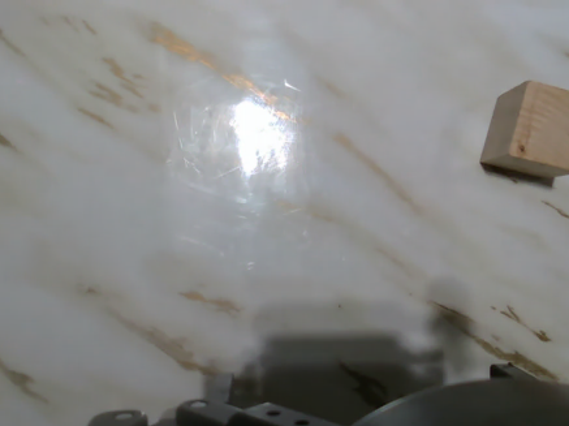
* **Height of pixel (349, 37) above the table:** 0.0 inches
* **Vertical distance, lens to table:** 16.7 inches
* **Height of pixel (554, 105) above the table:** 2.0 inches
